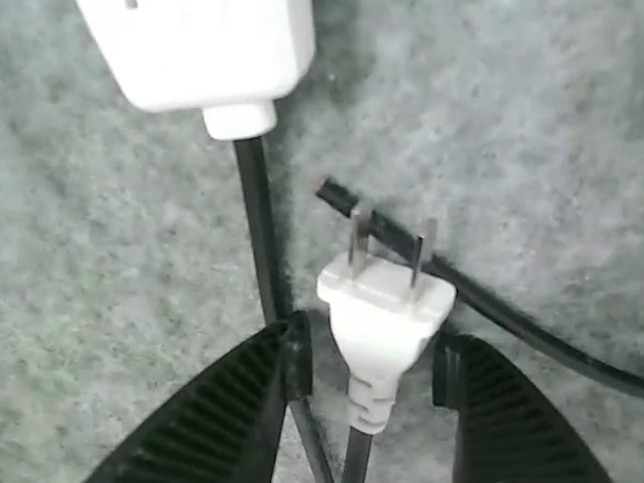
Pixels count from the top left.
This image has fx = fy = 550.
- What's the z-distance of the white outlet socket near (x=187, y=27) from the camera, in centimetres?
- Depth: 7.8 centimetres.
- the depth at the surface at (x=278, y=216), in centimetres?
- The camera is 10.9 centimetres from the surface at (x=278, y=216).
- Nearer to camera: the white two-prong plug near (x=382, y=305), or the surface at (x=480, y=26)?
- That's the surface at (x=480, y=26).
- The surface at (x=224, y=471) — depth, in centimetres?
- That's 8.6 centimetres.
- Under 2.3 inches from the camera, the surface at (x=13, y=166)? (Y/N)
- N
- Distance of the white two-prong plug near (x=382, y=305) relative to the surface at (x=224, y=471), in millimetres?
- Looks like 41 millimetres.
